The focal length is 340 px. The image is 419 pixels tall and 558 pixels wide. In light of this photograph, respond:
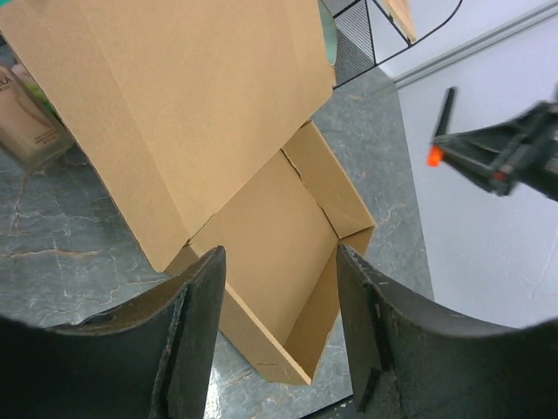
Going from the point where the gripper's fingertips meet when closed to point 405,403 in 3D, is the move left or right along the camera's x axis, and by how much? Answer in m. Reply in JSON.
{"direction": "right", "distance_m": 0.027}

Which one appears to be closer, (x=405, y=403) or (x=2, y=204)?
(x=405, y=403)

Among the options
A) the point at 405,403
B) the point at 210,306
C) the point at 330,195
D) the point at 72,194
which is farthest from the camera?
the point at 330,195

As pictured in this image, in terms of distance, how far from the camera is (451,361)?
0.159 feet

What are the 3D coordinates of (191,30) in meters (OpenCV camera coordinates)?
(-0.072, -0.140, 0.265)

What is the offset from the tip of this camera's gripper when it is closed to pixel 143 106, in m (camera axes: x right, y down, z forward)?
(-0.091, -0.087, 0.075)

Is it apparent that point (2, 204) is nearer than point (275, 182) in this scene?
Yes

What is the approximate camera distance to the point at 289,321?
41.5 centimetres

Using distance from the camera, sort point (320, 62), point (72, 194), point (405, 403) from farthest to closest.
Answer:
point (320, 62) > point (72, 194) > point (405, 403)

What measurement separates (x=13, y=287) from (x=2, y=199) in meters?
0.062

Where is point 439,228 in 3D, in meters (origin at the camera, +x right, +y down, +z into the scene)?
(0.388, 0.044, 0.846)

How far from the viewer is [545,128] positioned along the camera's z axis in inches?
14.37

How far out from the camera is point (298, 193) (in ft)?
1.614

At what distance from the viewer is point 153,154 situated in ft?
0.760

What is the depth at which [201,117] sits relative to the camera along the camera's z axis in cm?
27.6

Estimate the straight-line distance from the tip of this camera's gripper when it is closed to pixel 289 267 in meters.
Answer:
0.295

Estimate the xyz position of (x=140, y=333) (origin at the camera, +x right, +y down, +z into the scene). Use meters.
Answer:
(-0.026, 0.023, 0.062)

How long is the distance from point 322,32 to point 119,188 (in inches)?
12.91

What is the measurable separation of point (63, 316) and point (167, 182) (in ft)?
0.412

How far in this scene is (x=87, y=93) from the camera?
0.601 ft

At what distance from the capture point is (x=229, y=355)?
1.142 ft

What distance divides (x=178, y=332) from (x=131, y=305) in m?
0.014

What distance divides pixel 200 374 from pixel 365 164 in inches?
24.79

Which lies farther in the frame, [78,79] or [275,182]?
[275,182]

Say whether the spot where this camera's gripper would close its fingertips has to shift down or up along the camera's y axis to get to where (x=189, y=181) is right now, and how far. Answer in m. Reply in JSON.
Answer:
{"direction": "up", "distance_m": 0.042}

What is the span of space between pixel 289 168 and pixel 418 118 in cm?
59.8

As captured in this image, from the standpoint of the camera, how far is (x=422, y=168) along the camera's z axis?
0.897 m
